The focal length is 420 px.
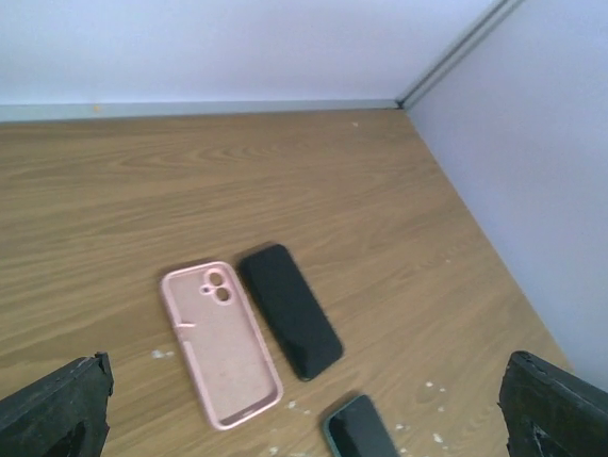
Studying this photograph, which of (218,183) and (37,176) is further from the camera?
(218,183)

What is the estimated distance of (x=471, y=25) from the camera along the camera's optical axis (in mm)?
757

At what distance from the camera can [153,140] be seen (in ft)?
1.561

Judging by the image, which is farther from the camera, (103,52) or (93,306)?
(103,52)

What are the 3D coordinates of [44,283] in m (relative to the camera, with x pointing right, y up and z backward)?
(-0.216, -0.046, -0.343)

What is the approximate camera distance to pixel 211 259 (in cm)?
44.1

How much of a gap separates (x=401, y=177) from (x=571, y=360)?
470mm

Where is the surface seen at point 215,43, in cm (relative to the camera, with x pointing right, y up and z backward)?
(-10.2, 21.4, -48.0)

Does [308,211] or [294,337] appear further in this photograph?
[308,211]

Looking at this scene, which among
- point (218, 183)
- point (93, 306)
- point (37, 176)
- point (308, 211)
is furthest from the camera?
point (308, 211)

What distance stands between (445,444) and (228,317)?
11.94 inches

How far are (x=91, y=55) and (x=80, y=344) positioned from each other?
0.278 metres

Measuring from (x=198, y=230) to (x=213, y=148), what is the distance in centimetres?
12.4

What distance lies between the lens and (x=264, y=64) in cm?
56.3

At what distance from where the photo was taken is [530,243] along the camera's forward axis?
784mm

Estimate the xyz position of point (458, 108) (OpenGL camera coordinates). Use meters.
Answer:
(0.306, 0.239, -0.829)

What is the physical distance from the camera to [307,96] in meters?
0.699

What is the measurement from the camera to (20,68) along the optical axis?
0.384 meters

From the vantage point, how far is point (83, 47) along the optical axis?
0.398 metres

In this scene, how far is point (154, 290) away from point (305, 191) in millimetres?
255

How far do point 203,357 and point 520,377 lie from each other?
1.108 ft

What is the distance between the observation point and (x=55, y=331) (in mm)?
330

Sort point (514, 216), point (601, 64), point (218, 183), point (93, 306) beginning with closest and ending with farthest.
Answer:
point (93, 306) → point (218, 183) → point (601, 64) → point (514, 216)
